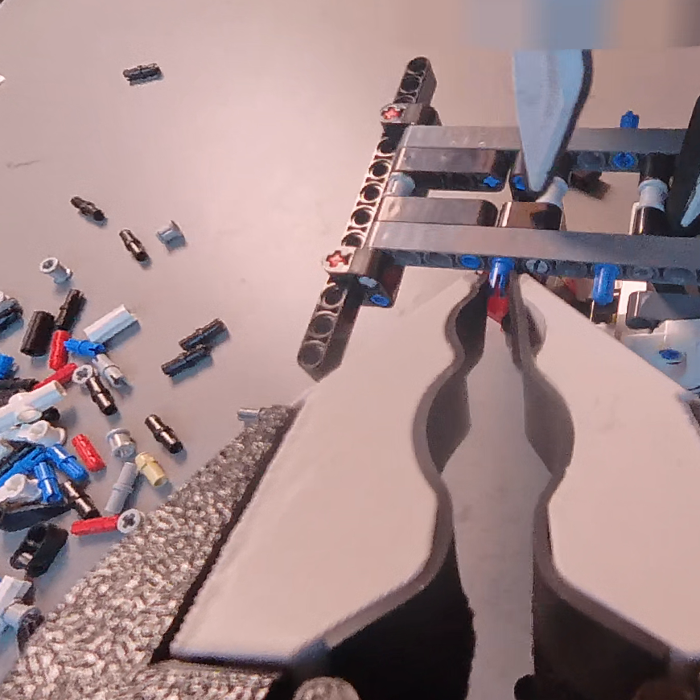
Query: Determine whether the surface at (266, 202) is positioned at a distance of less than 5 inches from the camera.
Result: no
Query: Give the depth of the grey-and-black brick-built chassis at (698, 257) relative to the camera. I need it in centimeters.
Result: The grey-and-black brick-built chassis at (698, 257) sits about 12.4 centimeters away.
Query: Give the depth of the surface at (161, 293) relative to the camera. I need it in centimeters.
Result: Estimated at 27.4 centimeters.
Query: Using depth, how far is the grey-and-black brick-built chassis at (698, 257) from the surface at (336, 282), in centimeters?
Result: Approximately 8.4 centimeters.
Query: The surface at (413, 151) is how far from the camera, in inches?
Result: The depth is 6.7 inches.
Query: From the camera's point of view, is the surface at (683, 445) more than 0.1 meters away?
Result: no
